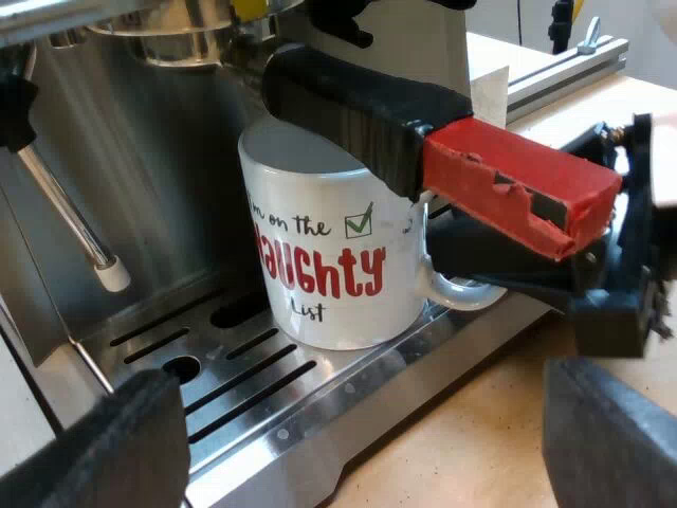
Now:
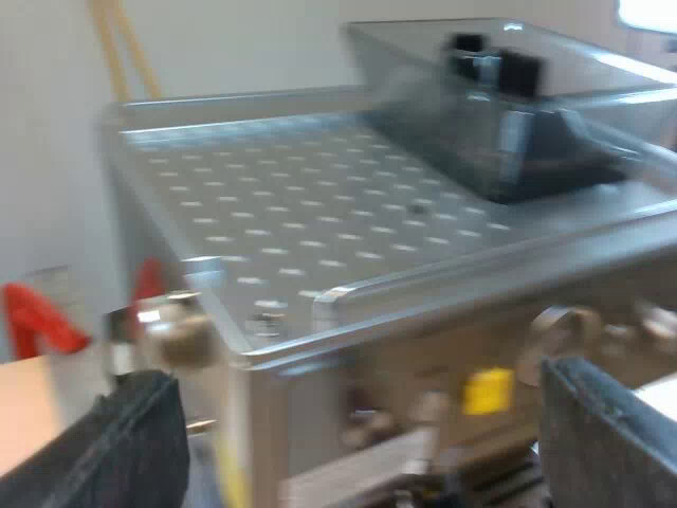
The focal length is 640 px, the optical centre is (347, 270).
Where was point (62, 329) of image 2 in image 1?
out of view
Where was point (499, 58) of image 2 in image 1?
out of view
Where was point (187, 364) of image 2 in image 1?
out of view
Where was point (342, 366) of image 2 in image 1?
out of view
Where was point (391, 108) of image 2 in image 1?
out of view
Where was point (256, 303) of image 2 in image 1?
out of view
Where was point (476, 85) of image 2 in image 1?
out of view
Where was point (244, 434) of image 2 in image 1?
out of view
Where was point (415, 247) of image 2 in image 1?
out of view
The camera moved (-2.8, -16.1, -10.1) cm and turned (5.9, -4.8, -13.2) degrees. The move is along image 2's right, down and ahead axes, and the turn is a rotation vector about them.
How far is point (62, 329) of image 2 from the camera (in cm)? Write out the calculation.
Same point in image 1: out of view, so can't triangulate
Depth by eye ≈ 60.7 cm
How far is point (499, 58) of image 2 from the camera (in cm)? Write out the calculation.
Same point in image 1: out of view, so can't triangulate
Depth by eye ≈ 34.8 cm
